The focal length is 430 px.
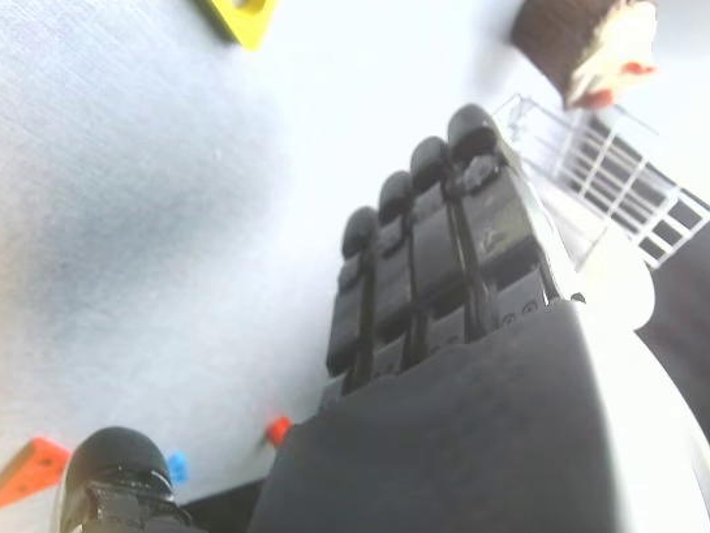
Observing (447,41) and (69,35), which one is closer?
(69,35)

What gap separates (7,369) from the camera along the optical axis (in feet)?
0.618

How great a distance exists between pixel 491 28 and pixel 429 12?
58 millimetres

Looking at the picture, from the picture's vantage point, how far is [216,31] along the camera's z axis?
0.153m

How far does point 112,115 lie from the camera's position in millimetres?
149

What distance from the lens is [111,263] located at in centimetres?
18.8

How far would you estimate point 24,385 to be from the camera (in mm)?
201

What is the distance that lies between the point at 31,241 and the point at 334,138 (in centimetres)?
13.5

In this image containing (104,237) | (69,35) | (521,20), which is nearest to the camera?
(69,35)

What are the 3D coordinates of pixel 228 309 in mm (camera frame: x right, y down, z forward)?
(-76, 27, 266)

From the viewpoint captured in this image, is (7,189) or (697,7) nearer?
(7,189)

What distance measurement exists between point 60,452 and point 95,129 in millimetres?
195

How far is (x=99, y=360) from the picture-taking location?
22.2cm

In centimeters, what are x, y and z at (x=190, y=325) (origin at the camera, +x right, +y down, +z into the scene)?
(-9.4, 3.4, 25.1)

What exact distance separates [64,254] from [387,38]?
0.537 feet

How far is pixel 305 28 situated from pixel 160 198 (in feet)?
0.289

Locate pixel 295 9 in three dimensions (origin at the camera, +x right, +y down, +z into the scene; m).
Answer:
(-0.022, -0.094, 0.166)

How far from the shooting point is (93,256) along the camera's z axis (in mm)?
180

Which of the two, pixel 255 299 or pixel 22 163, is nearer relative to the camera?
pixel 22 163

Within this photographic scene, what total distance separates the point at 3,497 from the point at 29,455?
0.035 m

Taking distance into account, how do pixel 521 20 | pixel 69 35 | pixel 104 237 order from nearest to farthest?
pixel 69 35, pixel 104 237, pixel 521 20

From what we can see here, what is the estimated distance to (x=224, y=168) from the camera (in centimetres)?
19.4

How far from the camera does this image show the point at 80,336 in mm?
204
